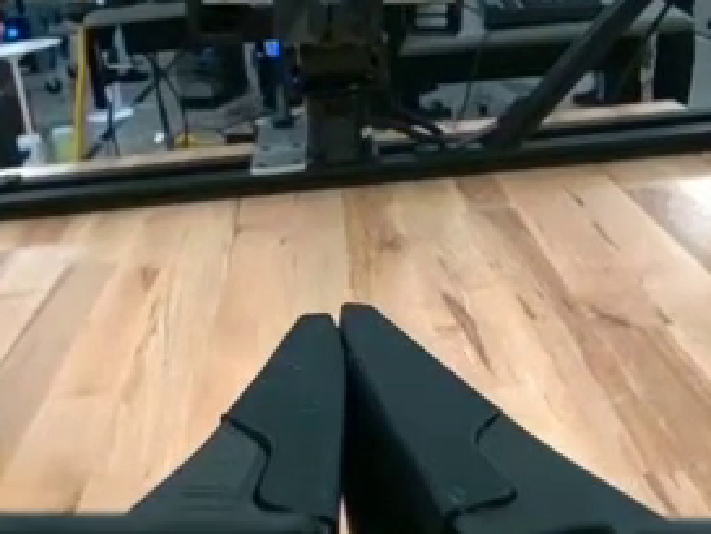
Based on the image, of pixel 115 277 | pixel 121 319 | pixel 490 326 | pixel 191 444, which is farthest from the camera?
pixel 115 277

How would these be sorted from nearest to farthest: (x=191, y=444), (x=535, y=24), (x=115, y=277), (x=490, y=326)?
1. (x=191, y=444)
2. (x=490, y=326)
3. (x=115, y=277)
4. (x=535, y=24)

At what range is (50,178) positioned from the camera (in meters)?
0.829

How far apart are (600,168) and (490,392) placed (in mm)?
363

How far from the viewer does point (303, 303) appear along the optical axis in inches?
22.21

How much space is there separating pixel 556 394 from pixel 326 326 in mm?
372

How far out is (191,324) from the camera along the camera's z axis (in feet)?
1.809

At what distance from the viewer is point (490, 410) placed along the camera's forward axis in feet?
0.247

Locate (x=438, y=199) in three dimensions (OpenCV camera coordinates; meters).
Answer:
(0.067, -0.057, 0.712)

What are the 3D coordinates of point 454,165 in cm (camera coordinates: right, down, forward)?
(8.7, -9.2, 76.5)

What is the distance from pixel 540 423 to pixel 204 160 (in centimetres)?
49.4

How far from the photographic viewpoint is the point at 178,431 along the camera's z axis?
17.55 inches

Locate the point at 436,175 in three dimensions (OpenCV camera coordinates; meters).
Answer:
(0.070, -0.082, 0.765)

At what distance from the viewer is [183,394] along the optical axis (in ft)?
1.565

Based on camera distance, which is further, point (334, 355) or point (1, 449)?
point (1, 449)

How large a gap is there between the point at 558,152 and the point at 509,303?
0.270 metres

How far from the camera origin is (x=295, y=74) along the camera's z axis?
726 mm

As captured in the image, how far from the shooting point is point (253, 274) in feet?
2.000

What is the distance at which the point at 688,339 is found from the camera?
0.485m

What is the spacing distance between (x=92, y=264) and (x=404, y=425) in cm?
62.3

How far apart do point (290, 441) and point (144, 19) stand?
1176 mm

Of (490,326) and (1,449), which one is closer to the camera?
(1,449)
